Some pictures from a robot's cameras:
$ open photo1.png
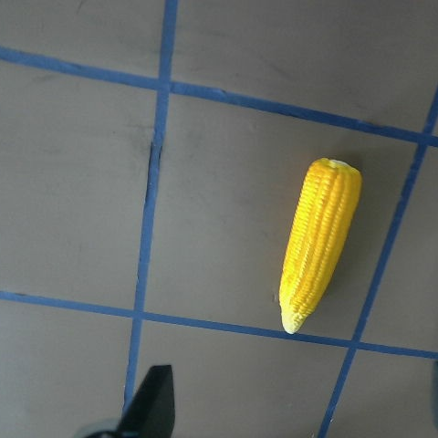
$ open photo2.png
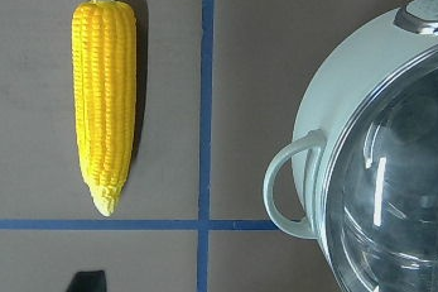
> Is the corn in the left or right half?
left
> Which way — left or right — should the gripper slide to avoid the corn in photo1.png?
left
